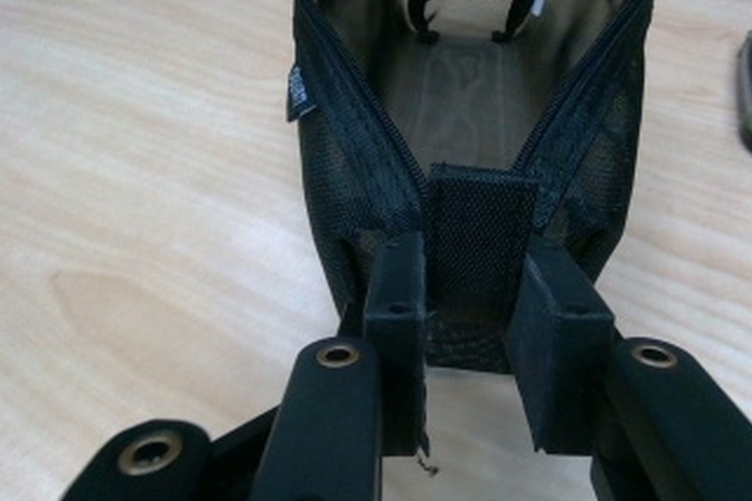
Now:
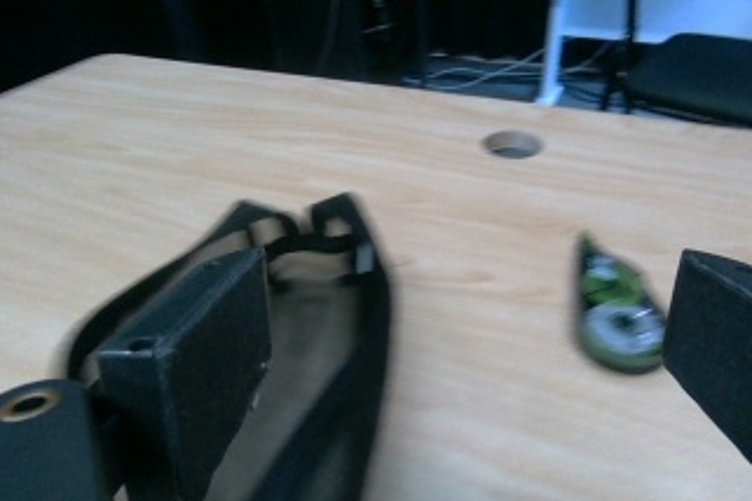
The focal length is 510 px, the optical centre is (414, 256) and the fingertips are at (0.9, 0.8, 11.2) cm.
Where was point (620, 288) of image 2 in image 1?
out of view
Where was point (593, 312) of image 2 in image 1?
out of view
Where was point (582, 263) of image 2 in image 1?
out of view
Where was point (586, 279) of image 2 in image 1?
out of view
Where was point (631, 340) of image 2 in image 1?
out of view
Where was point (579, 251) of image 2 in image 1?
[750, 49]
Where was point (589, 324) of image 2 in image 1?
out of view
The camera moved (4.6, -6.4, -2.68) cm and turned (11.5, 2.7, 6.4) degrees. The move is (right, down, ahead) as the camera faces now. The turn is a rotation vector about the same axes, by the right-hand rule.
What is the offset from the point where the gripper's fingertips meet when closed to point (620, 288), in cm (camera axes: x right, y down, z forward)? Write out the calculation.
Match in image 1: out of view, so can't triangulate
Estimated depth ≈ 27.1 cm
Right of the camera = (x − centre x) × depth / focal length = (620 − 414) × 27.1 / 510 = 10.9 cm
Down from the camera = (y − centre y) × depth / focal length = (288 − 256) × 27.1 / 510 = 1.7 cm
From the fingertips = (right, down, depth) − fingertips = (10.9, 1.7, 27.1) − (0.9, 0.8, 11.2) = (10.0, 0.9, 15.9) cm
Between the fingers? no
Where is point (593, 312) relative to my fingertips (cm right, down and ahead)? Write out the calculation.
Match in image 1: out of view, so can't triangulate
Estimated depth ≈ 26.1 cm
Right of the camera = (x − centre x) × depth / focal length = (593 − 414) × 26.1 / 510 = 9.2 cm
Down from the camera = (y − centre y) × depth / focal length = (312 − 256) × 26.1 / 510 = 2.9 cm
From the fingertips = (right, down, depth) − fingertips = (9.2, 2.9, 26.1) − (0.9, 0.8, 11.2) = (8.3, 2.1, 14.9) cm
Between the fingers? no
